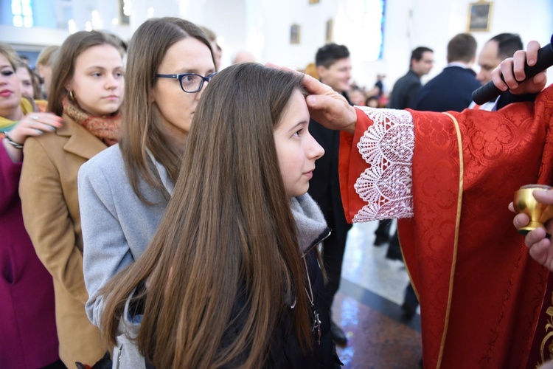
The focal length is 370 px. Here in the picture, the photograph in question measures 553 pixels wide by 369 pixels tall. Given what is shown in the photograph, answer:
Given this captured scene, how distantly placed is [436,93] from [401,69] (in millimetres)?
10723

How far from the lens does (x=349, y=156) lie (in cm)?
130

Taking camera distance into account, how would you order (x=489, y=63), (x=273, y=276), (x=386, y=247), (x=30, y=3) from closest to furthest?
(x=273, y=276) → (x=489, y=63) → (x=386, y=247) → (x=30, y=3)

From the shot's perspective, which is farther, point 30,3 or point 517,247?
point 30,3

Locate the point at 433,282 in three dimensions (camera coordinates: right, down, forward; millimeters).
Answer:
(505, 315, 1188)

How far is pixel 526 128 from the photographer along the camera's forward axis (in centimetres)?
114

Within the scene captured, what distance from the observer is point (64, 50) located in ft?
5.26

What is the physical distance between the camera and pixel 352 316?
280 centimetres

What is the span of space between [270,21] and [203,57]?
55.6 ft

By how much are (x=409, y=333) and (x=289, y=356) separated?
2.01m

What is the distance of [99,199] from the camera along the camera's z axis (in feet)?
3.89

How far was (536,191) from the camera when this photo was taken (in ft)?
2.85

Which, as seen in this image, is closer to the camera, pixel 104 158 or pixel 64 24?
pixel 104 158

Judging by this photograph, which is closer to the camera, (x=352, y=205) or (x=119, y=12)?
(x=352, y=205)

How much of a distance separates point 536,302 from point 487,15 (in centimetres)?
1041

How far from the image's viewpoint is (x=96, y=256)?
1.15m

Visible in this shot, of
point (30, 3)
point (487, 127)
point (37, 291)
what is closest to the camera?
point (487, 127)

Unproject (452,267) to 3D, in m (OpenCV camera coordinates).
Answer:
(0.56, 0.26, 1.17)

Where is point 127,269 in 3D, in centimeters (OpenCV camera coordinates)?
(-44, 25, 110)

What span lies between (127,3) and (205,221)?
967 cm

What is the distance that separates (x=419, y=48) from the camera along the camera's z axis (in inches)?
183

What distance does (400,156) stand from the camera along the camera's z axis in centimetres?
126

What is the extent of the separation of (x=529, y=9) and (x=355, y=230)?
25.6 ft
